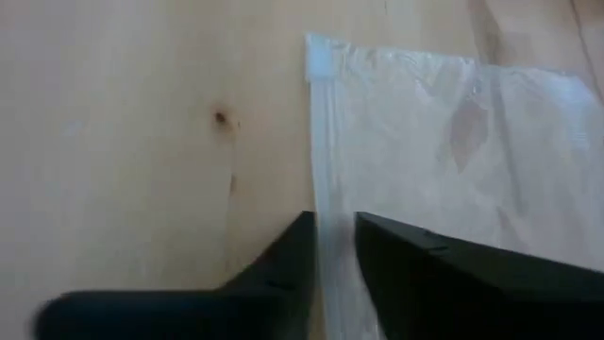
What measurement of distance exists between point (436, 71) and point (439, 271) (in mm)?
105

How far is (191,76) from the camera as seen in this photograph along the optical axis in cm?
10.2

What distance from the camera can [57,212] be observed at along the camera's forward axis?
82 mm

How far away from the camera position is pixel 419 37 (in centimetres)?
13.8

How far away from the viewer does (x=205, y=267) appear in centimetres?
8.9

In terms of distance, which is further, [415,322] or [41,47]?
[41,47]

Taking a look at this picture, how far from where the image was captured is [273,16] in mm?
116

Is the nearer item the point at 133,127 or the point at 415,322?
the point at 415,322

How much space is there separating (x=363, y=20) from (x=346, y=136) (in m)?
0.05

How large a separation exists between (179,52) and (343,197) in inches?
2.95

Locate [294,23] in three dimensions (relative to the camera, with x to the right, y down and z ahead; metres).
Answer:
(-0.004, -0.058, 0.118)

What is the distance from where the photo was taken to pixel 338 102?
0.12 meters

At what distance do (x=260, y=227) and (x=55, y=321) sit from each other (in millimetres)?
64

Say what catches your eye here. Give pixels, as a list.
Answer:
- clear plastic bag (453, 152)

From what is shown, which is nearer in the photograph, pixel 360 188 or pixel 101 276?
pixel 101 276

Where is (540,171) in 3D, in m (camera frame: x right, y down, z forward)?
(0.111, 0.000, 0.142)

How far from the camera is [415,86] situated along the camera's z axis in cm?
13.1

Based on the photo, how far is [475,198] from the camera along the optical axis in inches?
5.00
